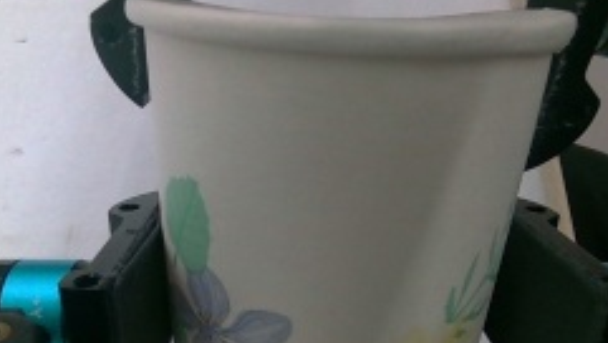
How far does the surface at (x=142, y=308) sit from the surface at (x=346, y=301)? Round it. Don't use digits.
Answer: three centimetres
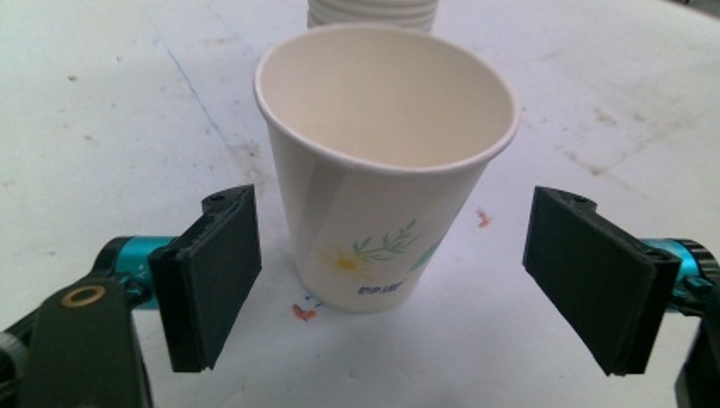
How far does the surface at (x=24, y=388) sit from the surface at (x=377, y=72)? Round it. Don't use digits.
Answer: twelve centimetres
